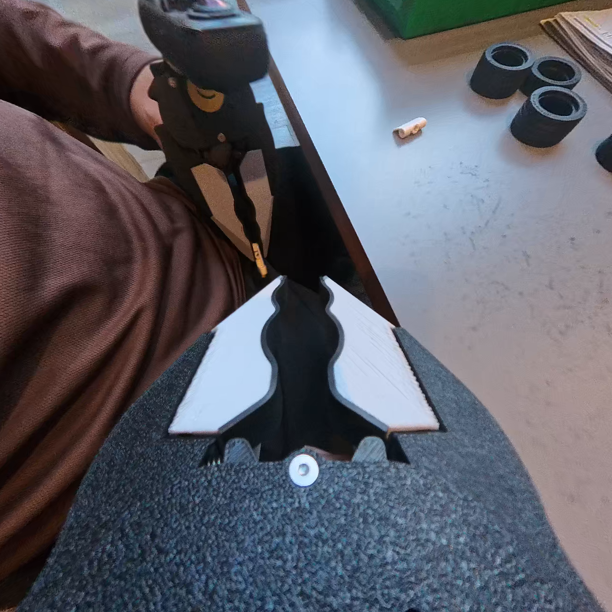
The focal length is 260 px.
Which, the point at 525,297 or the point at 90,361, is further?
the point at 525,297

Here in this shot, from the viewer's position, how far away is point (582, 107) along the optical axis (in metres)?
0.202

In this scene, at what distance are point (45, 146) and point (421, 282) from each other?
26.6 centimetres

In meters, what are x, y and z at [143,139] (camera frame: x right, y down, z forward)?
(-0.165, -0.170, 0.262)

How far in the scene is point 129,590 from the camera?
38 mm

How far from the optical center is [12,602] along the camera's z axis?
0.152 metres

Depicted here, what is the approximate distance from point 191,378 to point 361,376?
0.051 meters

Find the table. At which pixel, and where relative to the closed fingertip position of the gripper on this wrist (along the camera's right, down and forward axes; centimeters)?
(463,265), offset (11.2, -1.5, 2.9)

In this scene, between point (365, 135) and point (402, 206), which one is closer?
point (402, 206)

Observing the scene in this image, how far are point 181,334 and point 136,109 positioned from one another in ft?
0.690

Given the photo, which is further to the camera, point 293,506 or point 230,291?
point 230,291

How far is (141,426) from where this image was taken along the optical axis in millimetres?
63

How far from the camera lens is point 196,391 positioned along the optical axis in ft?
0.236

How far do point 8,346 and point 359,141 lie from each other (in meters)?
0.268

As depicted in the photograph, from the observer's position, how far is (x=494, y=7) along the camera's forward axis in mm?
274

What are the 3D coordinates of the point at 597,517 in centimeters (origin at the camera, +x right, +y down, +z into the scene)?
(14.7, 10.6, 12.9)

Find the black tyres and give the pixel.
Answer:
[548,116]

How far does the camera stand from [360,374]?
0.078 metres

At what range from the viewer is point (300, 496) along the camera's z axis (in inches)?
1.90
